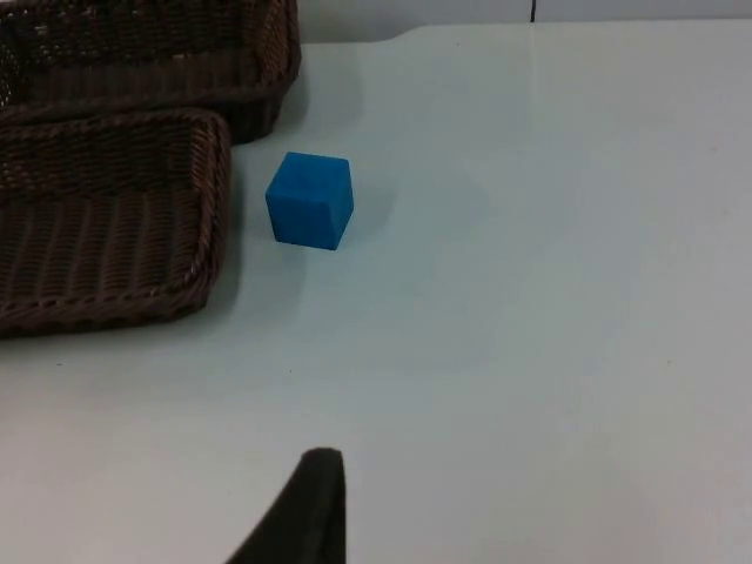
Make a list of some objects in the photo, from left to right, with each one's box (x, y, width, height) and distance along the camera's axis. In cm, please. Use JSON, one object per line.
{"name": "brown wicker basket", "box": [0, 0, 301, 142], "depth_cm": 69.5}
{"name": "brown wicker basket", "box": [0, 109, 230, 228], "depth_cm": 55.5}
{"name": "blue cube", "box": [266, 153, 88, 97], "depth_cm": 50.4}

